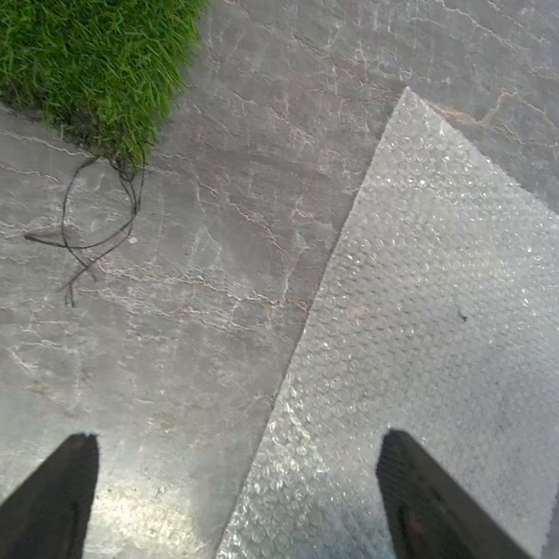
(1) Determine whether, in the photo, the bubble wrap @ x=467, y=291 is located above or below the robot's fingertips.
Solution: Above.
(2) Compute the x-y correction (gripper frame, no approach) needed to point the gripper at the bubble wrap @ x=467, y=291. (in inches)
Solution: 8.0 inches to the right; 3.7 inches down.
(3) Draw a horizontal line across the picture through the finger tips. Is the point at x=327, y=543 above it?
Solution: No.
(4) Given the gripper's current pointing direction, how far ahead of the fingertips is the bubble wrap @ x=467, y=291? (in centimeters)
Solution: 20.6 centimeters.
